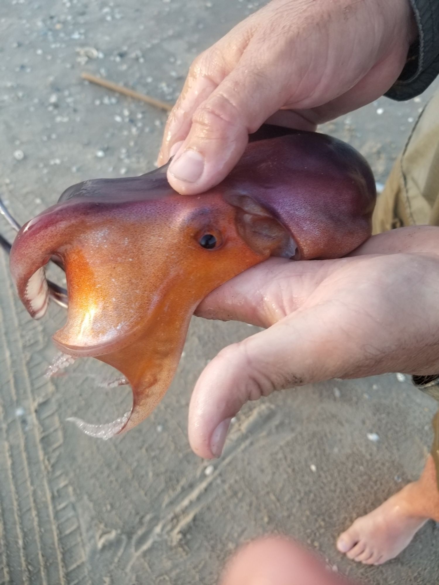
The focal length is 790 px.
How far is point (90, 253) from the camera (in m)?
0.68
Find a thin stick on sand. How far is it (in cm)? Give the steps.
Location: (126, 91)
Edges: (80, 75), (171, 108)
Apparent span = √((171 − 80)² + (108 − 75)²) = 97 px
Actual span ≈ 19.0 cm
Depth = focal length × actual span / apparent span = 790 × 19.0 / 97 = 154.7 cm
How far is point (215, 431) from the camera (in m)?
0.65
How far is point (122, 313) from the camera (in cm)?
67.6
